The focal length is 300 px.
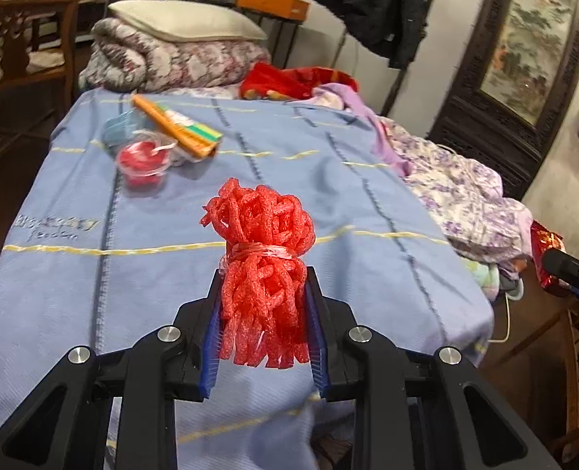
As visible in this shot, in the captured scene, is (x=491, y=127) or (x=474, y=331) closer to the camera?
(x=474, y=331)

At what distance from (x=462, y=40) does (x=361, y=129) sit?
3.799ft

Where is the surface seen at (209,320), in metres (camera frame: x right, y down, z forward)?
(-0.024, 0.026, 0.085)

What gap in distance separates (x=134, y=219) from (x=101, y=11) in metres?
3.305

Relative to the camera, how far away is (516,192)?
1.146 metres

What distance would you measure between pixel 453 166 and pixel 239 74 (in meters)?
0.966

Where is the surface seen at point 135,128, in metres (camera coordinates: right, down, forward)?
(-0.162, -0.110, 0.271)

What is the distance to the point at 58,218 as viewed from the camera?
20.8 cm

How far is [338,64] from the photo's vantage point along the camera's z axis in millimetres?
1435

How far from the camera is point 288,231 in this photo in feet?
0.387

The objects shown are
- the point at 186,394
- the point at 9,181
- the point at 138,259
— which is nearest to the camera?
the point at 186,394

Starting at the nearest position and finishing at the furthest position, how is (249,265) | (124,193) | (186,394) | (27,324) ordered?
(186,394) < (249,265) < (27,324) < (124,193)

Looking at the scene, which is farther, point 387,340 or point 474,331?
point 474,331

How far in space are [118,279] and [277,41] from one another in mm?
1785

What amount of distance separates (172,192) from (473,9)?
168.9 cm

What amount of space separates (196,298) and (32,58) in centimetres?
108.4

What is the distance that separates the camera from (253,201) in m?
0.114

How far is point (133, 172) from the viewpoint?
246 millimetres

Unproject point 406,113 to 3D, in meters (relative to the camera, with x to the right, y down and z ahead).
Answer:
(0.664, -0.656, 1.484)

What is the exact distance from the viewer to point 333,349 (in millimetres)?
77

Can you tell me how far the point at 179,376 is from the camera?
6.6 centimetres

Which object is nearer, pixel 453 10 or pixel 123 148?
pixel 123 148

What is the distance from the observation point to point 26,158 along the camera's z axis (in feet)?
2.788
